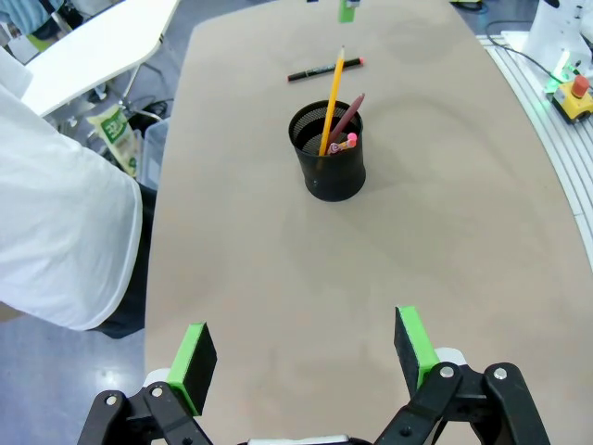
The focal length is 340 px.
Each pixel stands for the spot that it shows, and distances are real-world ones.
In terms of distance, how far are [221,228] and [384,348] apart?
0.858ft

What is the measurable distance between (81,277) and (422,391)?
0.588m

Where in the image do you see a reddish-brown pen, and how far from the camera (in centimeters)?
(347,117), 34.3 centimeters

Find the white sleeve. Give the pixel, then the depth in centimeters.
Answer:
(56, 223), 44.3 centimeters

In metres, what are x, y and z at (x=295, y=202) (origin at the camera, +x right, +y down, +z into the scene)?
(-0.003, -0.037, 0.443)

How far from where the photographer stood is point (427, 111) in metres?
0.458

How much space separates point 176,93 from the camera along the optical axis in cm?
59.9

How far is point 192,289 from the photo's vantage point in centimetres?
42.5

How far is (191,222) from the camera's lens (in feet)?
1.530

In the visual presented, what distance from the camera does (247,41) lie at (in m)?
0.621

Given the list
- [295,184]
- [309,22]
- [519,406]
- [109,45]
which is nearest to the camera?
[519,406]

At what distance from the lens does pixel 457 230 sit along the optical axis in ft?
1.249

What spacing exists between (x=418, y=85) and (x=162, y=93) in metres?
2.172

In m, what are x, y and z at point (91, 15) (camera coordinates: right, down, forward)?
(-2.774, -2.904, 3.236)

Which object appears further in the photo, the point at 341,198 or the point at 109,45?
the point at 109,45

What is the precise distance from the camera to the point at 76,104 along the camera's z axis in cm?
266.7

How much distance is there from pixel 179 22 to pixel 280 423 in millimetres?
3201

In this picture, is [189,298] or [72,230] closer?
[189,298]

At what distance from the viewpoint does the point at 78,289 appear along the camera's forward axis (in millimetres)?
503
